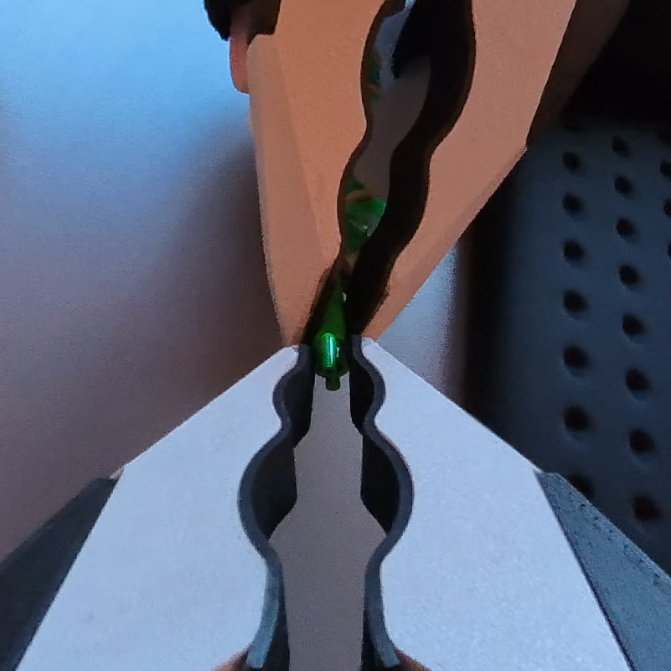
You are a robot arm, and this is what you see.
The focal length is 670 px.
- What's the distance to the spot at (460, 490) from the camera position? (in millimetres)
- Approximately 91 millimetres.
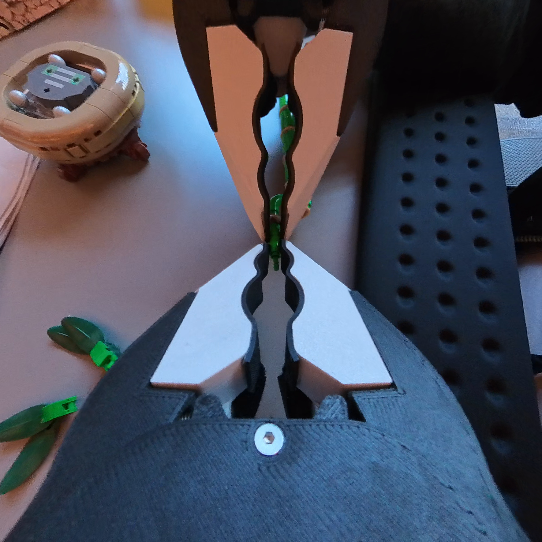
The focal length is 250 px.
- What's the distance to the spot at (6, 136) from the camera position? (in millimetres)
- Approximately 170 millimetres.
